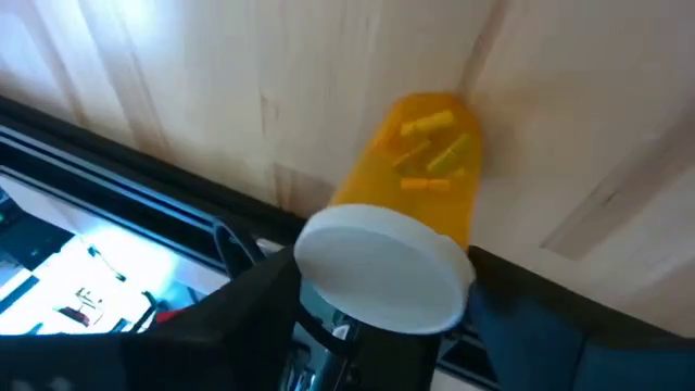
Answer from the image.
### Estimate the distance that separates the white cap at (382,269) and the spot at (111,355).
Around 6.1 cm

### Where in the image can you see the orange bottle?
(418,173)

### What's the depth of the spot at (344,159) in this frame?
Around 16.5 cm

